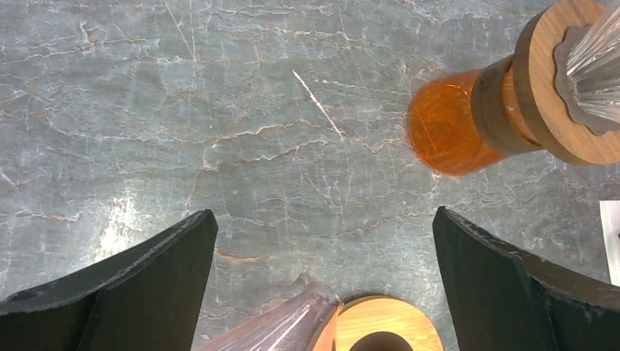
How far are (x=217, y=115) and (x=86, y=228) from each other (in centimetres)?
11.7

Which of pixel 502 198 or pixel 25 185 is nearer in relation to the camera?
pixel 25 185

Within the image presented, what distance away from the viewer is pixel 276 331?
11.67 inches

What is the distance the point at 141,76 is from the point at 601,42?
282 mm

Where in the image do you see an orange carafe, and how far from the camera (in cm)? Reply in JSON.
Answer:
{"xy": [452, 129], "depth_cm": 29.3}

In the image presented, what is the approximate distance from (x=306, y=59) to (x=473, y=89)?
0.434 ft

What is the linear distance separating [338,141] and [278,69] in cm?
7.4

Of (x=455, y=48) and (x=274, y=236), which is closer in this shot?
(x=274, y=236)

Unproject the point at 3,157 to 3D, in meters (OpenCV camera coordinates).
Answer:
(-0.195, -0.011, 0.258)

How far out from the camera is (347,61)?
33.2 centimetres

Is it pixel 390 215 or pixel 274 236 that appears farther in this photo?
pixel 390 215

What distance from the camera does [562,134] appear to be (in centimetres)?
20.9

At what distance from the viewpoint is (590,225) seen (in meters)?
0.40

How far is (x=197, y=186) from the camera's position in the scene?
0.950ft

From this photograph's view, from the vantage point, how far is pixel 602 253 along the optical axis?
39.8 cm

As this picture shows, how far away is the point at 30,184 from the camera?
10.26 inches

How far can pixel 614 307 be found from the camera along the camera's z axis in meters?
0.06

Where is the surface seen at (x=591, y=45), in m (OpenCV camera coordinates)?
(0.144, -0.067, 0.192)
